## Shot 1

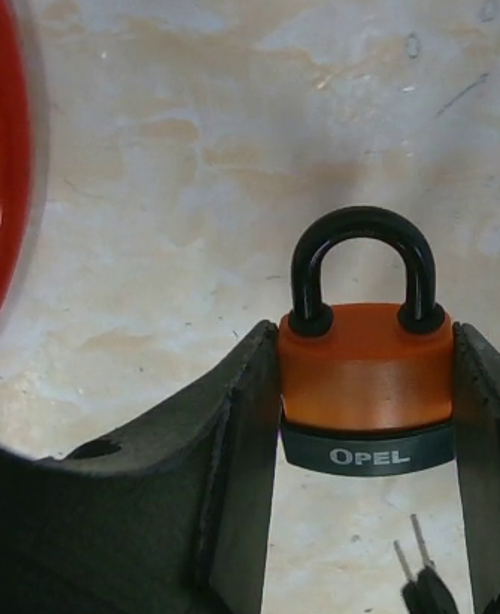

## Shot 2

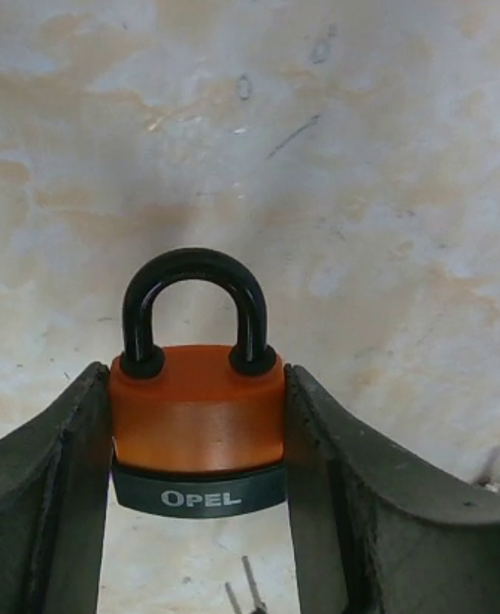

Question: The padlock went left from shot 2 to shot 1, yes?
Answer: no

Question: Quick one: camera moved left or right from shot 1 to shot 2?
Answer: right

